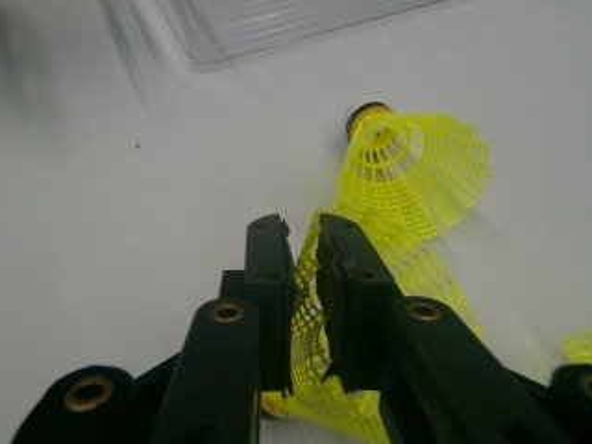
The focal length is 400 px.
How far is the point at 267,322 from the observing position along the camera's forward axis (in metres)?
0.079

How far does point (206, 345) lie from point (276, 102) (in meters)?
0.208

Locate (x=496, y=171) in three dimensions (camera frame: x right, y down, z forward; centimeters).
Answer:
(10.7, -2.7, 22.3)

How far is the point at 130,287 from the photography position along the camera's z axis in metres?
0.174

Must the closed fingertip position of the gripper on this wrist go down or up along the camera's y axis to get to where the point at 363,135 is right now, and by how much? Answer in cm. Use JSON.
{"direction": "up", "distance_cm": 4.9}

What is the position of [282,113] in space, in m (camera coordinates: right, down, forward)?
(-0.009, -0.065, 0.243)

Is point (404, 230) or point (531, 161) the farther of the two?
point (531, 161)

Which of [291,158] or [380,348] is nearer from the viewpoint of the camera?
[380,348]

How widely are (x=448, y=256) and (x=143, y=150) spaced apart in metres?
0.169

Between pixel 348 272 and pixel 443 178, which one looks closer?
pixel 348 272

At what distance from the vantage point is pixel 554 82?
270 millimetres

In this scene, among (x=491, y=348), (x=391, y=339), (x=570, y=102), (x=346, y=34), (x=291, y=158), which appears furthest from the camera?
(x=346, y=34)

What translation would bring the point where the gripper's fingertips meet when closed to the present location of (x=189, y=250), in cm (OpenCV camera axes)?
(-5.0, 0.7, 7.3)

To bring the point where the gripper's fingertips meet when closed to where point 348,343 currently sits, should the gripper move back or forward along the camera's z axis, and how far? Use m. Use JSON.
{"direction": "back", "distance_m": 0.033}

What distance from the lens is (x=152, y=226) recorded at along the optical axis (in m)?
0.192

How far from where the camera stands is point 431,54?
283 mm

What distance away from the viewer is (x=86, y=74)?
0.845 feet

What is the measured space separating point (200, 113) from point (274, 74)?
5.9 centimetres

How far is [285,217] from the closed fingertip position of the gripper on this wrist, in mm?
88

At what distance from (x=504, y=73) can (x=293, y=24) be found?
14.8 cm

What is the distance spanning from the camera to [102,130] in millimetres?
229

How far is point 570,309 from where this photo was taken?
179mm

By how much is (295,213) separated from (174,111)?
10.5 centimetres

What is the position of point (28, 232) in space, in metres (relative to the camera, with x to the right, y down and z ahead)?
(-0.131, 0.005, 0.187)

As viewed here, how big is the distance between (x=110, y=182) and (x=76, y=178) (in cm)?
1.9

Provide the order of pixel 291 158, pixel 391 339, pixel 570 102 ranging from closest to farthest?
1. pixel 391 339
2. pixel 291 158
3. pixel 570 102

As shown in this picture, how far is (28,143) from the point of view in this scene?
22.1cm
